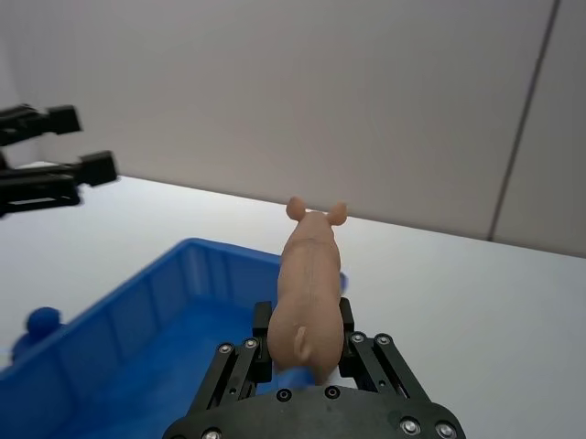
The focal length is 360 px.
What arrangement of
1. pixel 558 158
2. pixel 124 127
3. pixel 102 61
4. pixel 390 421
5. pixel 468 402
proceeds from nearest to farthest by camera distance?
pixel 390 421 < pixel 468 402 < pixel 558 158 < pixel 102 61 < pixel 124 127

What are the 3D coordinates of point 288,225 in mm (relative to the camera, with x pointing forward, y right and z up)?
(557, -5, -9)

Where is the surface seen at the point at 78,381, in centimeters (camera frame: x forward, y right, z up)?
(27.7, -16.5, -12.6)

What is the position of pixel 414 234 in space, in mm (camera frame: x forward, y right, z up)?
(528, 180, -22)

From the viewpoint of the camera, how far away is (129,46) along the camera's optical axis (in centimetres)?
60.6

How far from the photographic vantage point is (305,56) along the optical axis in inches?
20.06

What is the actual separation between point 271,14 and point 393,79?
19.5 centimetres

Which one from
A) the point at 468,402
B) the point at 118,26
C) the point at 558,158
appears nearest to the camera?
the point at 468,402

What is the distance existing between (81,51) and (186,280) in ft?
1.74

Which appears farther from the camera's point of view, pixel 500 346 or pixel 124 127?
pixel 124 127

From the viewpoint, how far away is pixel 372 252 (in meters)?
0.49

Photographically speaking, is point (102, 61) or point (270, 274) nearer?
point (270, 274)

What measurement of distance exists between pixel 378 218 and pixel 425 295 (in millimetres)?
188

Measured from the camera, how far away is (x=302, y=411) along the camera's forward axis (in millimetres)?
99

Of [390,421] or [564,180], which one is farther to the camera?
[564,180]

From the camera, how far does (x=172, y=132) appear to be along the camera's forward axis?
65.4 cm

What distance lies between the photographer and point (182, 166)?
26.87 inches

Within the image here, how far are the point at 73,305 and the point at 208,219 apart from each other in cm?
22.7

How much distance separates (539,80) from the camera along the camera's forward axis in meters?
0.42

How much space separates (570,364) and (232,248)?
1.092 feet

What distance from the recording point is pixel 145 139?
2.248 ft

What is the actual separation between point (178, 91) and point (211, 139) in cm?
9.6

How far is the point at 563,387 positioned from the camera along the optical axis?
0.30 m
